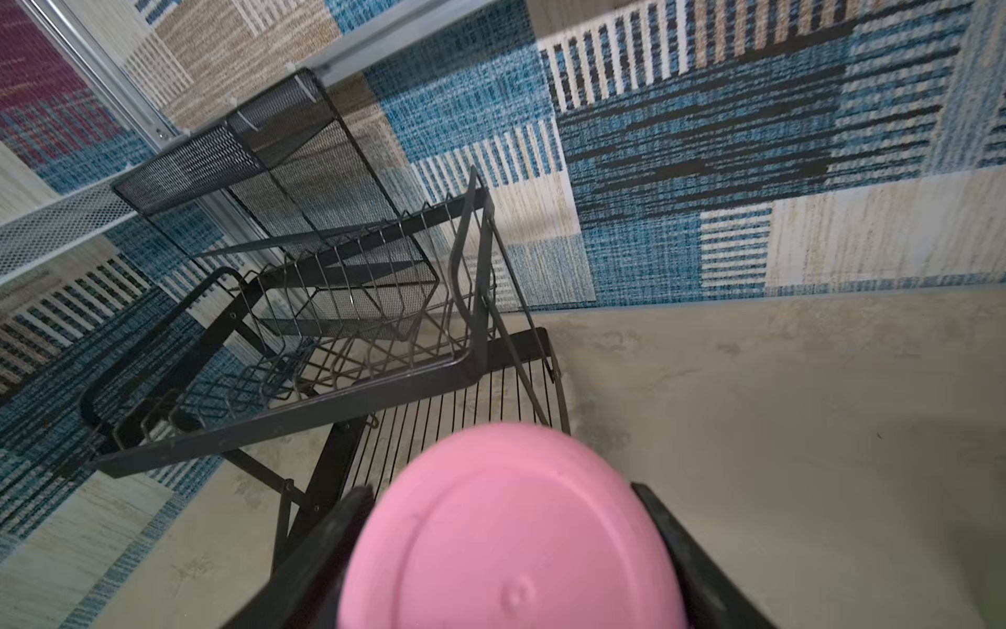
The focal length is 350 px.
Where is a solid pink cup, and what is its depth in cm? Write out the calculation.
Pixel: (511, 533)
Edge pixels: (364, 526), (654, 526)
Span in the image = 654 - 364 = 290 px
Actual span ≈ 5.4 cm
Distance = focal length · actual span / span in the image = 350 · 5.4 / 290 = 6.5 cm
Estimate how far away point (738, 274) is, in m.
0.446
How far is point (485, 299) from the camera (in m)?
0.203
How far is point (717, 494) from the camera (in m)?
0.304
